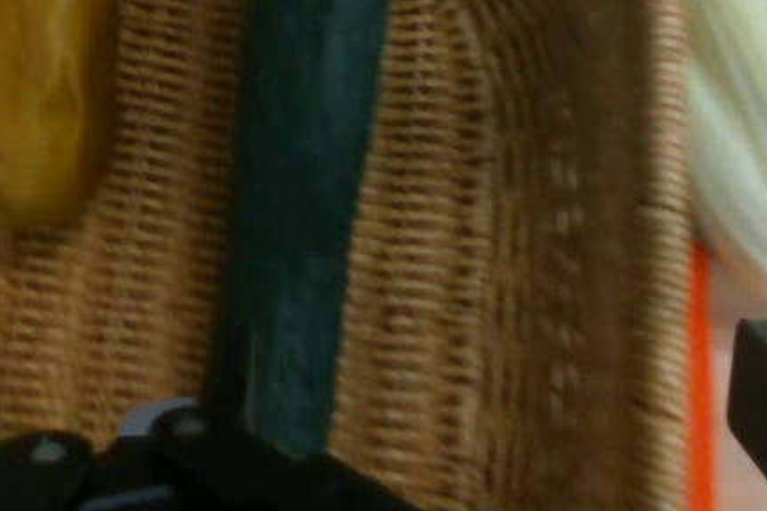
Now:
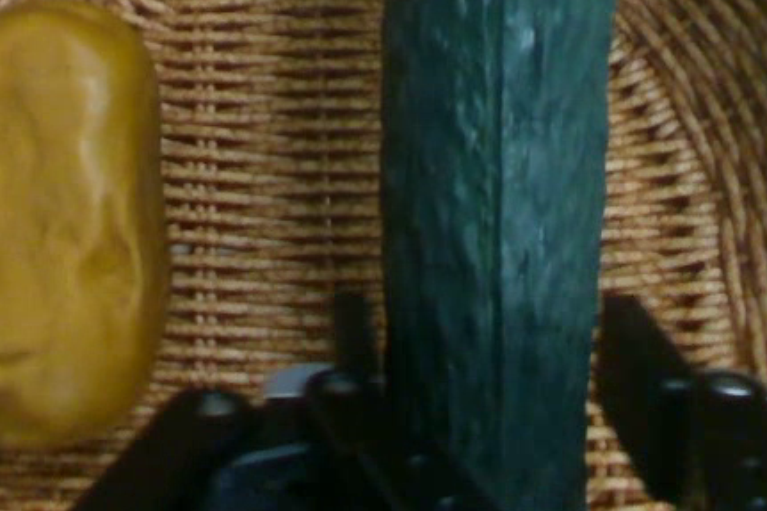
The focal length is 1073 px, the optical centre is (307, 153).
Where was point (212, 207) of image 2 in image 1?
[155, 83]
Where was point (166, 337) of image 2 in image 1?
[111, 170]
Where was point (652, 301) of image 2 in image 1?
[444, 181]
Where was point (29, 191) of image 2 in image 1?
[13, 51]
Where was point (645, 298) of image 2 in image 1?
[439, 178]
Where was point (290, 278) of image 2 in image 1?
[201, 139]
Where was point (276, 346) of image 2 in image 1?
[184, 184]
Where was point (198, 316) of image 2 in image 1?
[135, 158]
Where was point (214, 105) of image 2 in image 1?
[166, 10]
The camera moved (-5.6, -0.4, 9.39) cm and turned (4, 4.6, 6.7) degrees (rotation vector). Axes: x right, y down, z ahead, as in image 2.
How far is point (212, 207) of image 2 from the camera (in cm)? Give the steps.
Same point in image 1: (155, 83)
Lens distortion: small
Without the rotation = (155, 83) rotated by (-4, -4.6, -6.7) degrees = (64, 181)
Parallax in x = 64 - 212 = -148 px
Pixels from centre = 64 - 307 = -243 px
Depth = (focal length * move right - pixels from centre * move ahead) / parallax = (1073 * (-5.6) - (-243) * 9.39) / (-148) = (-6008.8 - (-2281.77)) / (-148) = -3727.03 / (-148) = 25.2 cm
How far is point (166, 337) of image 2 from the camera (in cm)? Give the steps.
Same point in image 1: (111, 170)
Lens distortion: small
Without the rotation = (111, 170) rotated by (-4, -4.6, -6.7) degrees = (27, 274)
Parallax in x = 27 - 166 = -139 px
Pixels from centre = 27 - 307 = -280 px
Depth = (focal length * move right - pixels from centre * move ahead) / parallax = (1073 * (-5.6) - (-280) * 9.39) / (-139) = (-6008.8 - (-2629.2)) / (-139) = -3379.6 / (-139) = 24.3 cm
